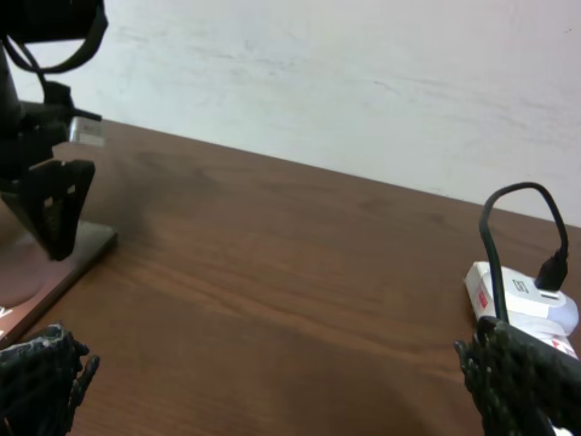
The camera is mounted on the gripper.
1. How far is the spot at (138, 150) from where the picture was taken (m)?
~0.559 m
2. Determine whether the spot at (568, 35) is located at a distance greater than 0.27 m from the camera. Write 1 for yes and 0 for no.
1
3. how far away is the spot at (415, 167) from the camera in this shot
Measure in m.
~0.584 m
